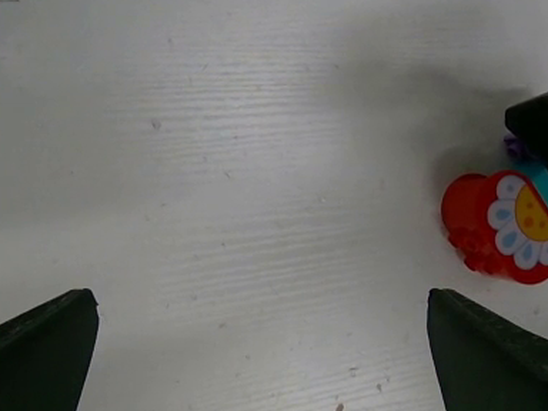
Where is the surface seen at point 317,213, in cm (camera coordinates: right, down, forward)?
(2.2, 0.4, 28.7)

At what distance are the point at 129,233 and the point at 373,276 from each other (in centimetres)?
12.7

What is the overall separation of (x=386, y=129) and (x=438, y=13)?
6.9cm

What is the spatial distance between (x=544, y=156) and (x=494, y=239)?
0.046 meters

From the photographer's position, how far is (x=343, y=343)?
0.954 feet

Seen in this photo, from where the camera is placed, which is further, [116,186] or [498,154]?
[498,154]

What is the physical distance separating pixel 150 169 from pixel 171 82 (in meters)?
0.043

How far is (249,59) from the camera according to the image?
0.915 ft

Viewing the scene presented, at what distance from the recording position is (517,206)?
279 mm

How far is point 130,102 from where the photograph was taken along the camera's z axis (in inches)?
10.46

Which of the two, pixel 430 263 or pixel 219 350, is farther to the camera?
pixel 430 263

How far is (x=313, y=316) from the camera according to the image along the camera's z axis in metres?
0.287

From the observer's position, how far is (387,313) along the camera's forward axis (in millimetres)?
296

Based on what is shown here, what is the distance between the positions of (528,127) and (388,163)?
7.0 centimetres

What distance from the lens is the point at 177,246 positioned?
0.888 feet

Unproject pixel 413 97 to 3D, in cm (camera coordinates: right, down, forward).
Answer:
(7.4, -5.7, 30.0)

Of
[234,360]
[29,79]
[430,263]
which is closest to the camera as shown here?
[29,79]

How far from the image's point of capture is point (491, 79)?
0.311 m

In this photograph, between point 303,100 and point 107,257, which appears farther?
point 303,100

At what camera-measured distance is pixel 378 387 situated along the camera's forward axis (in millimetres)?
296

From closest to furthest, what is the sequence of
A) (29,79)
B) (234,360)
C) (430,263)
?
1. (29,79)
2. (234,360)
3. (430,263)

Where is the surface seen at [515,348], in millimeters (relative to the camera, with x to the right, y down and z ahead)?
(42, 25, 96)

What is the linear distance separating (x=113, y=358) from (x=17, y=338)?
0.164 metres
